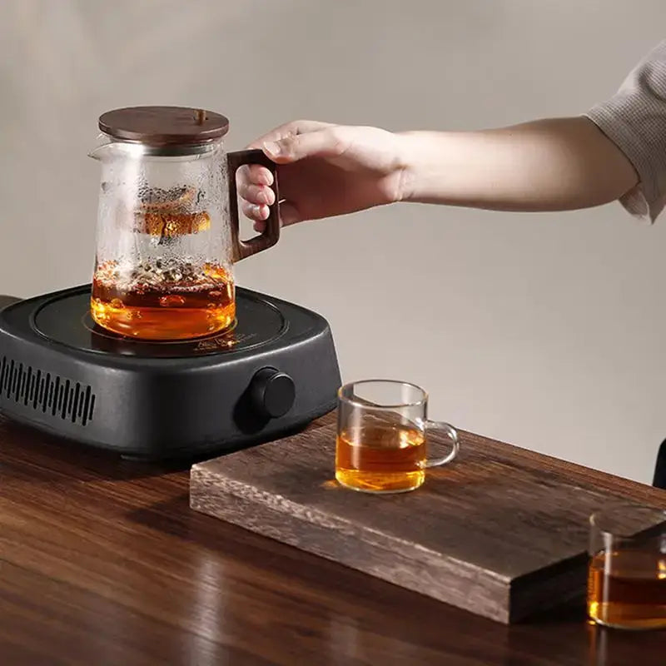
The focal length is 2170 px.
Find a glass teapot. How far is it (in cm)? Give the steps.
Pixel: (170, 223)
Endpoints: (166, 338), (171, 106)
Apparent span = √((171 − 166)² + (338 − 106)²) = 232 px
Physical span ≈ 15.1 cm
Distance = focal length × physical span ÷ apparent span = 2170 × 15.1 ÷ 232 = 141.2 cm
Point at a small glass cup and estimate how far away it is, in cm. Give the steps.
Pixel: (385, 436)
Endpoints: (376, 380), (395, 492)
Apparent span = √((395 − 376)² + (492 − 380)²) = 114 px
Physical span ≈ 6.8 cm
Distance = focal length × physical span ÷ apparent span = 2170 × 6.8 ÷ 114 = 129.4 cm
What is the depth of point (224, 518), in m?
1.313
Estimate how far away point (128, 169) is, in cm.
140.2
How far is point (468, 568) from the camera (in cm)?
119.6
